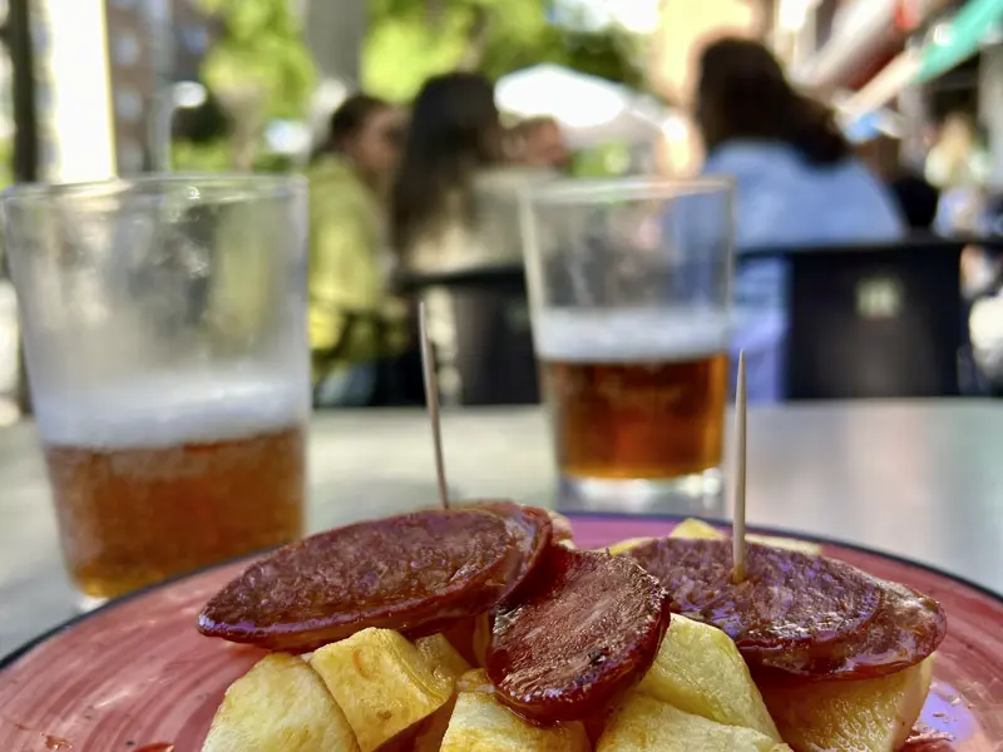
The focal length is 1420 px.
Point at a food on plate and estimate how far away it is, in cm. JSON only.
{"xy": [376, 577], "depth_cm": 26.3}
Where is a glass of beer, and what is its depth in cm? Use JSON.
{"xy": [632, 336], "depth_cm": 42.0}
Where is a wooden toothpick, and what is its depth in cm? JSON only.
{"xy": [739, 479], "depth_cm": 26.6}
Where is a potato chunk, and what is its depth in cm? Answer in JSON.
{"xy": [706, 678], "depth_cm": 23.8}
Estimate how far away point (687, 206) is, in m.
0.421
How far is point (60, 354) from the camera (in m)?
0.339
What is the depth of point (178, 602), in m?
0.285
